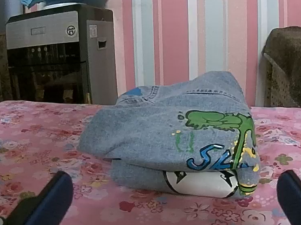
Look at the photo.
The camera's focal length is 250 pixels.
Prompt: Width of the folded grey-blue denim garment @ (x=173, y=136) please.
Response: about 21.1 cm

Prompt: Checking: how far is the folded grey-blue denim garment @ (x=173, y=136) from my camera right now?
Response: about 28.2 cm

